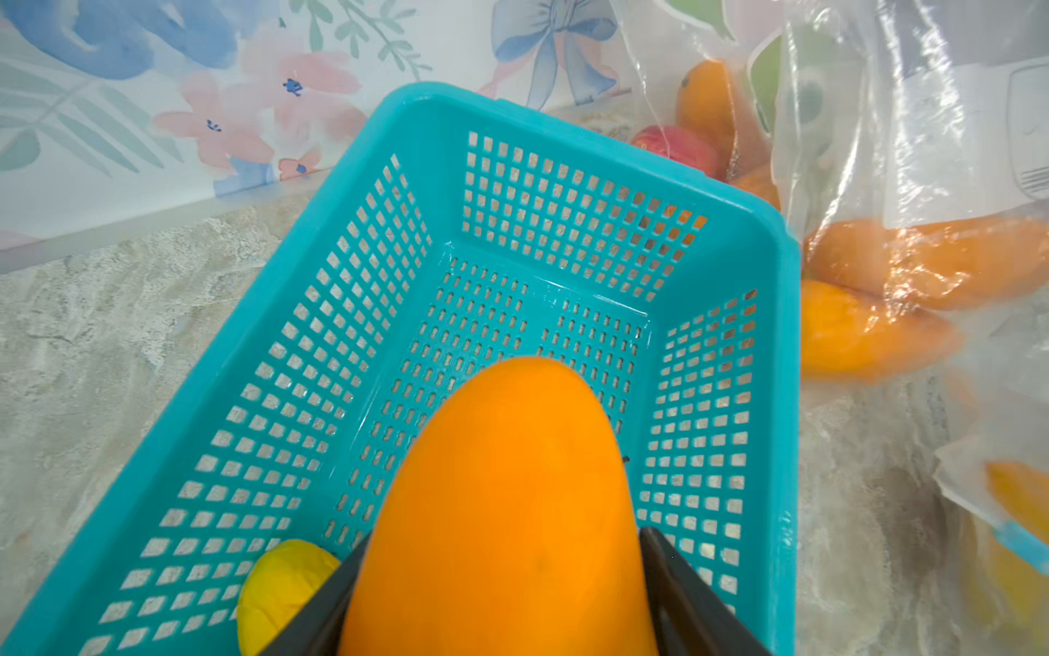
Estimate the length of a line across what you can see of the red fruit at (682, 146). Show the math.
True size ≈ 6.3 cm
Edge pixels: (643, 130), (721, 163)
Size in the image = √((721 − 643)² + (163 − 130)²) = 85 px
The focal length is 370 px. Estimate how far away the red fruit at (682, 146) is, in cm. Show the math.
Distance = focal length × true size / size in the image = 370 × 6.3 / 85 = 27.4 cm
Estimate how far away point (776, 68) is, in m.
0.210
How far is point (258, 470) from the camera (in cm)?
19.1
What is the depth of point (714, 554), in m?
0.177
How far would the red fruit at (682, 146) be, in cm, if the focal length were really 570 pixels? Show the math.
Distance = focal length × true size / size in the image = 570 × 6.3 / 85 = 42.2 cm
